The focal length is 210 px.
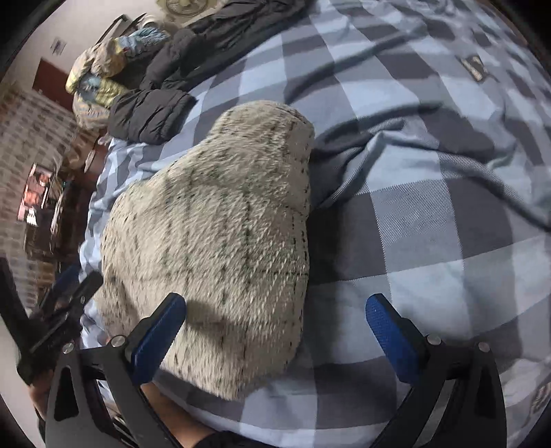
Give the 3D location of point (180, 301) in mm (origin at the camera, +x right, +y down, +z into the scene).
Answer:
(-47, 32, 92)

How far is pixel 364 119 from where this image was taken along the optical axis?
17.0 centimetres

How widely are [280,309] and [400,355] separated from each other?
0.216 ft

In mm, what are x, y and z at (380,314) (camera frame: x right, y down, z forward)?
(51, 39, 89)

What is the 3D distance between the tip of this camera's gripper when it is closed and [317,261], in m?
0.050

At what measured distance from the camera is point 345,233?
0.160m

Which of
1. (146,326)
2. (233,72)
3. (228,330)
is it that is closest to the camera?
(146,326)

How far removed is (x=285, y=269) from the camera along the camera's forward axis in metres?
0.113

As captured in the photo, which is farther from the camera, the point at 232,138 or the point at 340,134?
the point at 340,134

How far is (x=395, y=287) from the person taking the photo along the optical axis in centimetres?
13.7

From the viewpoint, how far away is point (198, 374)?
9.5 cm

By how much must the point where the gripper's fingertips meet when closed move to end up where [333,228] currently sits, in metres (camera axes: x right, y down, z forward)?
(0.045, -0.042, 0.035)

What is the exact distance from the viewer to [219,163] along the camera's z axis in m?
0.108

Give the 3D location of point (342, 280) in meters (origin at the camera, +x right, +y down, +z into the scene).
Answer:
(0.051, 0.035, 0.155)

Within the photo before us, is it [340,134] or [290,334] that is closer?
[290,334]

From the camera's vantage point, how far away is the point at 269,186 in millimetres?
116

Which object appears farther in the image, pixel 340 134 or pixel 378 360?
pixel 340 134

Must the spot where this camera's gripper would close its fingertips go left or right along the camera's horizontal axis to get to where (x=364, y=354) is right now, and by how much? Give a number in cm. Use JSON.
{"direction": "right", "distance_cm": 6.6}

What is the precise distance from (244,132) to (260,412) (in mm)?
254

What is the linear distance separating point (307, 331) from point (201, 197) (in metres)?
0.127

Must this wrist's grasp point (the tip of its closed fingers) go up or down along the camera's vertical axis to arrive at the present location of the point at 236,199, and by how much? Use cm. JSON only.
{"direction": "up", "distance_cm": 5.5}

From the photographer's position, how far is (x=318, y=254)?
0.166m

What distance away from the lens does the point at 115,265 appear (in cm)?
12.8

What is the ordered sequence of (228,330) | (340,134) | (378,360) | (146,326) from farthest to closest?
(340,134)
(378,360)
(228,330)
(146,326)

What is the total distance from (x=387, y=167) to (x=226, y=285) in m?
0.149

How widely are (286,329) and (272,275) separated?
0.110 feet

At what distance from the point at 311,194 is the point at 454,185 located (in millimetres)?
128
